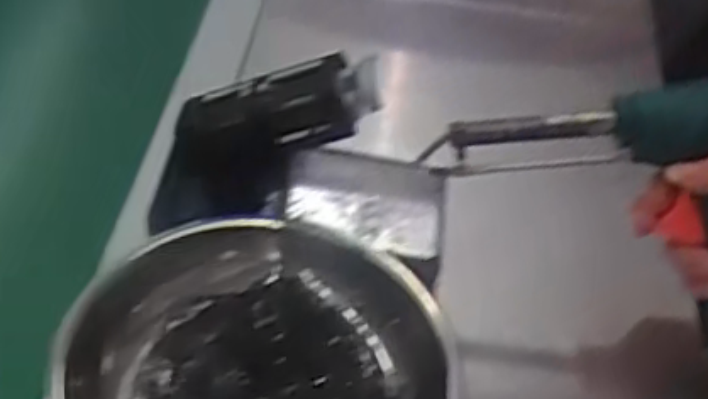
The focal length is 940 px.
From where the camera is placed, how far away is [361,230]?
0.56 meters

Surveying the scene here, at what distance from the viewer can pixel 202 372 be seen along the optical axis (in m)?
0.47

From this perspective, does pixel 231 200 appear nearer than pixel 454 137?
No

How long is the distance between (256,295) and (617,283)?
249 mm

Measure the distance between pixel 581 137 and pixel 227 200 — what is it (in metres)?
0.20

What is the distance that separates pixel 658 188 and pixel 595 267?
0.422 feet

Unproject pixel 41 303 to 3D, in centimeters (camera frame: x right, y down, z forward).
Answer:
(-24.2, 8.0, 72.5)

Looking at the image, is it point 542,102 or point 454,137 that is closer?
point 454,137

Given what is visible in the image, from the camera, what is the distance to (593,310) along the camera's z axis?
623mm

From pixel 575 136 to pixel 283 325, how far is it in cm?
17.7

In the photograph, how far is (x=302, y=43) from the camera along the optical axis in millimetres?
880

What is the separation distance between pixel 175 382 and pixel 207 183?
0.364 feet

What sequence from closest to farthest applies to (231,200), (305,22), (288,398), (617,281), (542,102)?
(288,398), (231,200), (617,281), (305,22), (542,102)

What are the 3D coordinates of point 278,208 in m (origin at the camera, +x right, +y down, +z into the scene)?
(-0.045, 0.006, 0.563)

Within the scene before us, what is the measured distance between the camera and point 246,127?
0.48 meters

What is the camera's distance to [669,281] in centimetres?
61.7

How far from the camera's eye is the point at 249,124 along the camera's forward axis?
480 mm

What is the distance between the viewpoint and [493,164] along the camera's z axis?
0.49m

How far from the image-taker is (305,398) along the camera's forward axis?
0.47m

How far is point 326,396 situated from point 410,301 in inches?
2.55

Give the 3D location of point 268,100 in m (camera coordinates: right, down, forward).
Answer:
(-0.043, -0.050, 0.473)

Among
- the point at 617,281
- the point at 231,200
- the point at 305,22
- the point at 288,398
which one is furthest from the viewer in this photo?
the point at 305,22
